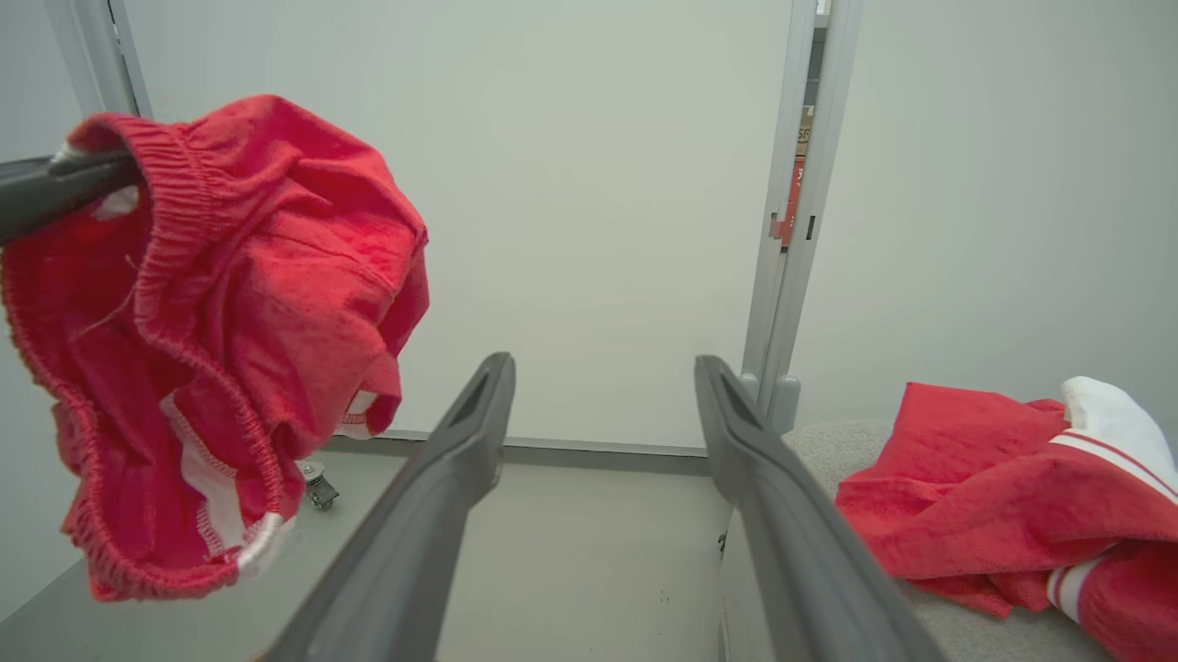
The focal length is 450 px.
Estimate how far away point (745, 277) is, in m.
0.693
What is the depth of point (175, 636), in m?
0.572
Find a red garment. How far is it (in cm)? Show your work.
Position in the image: (218, 309)
Opposite edges: (178, 124), (284, 533)
Span in pixels = sqrt((284 - 178)**2 + (533 - 124)**2) = 423 px
True span ~ 15.5 cm
Depth = focal length * true span / span in pixels = 450 * 15.5 / 423 = 16.5 cm
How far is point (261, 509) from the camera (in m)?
0.172
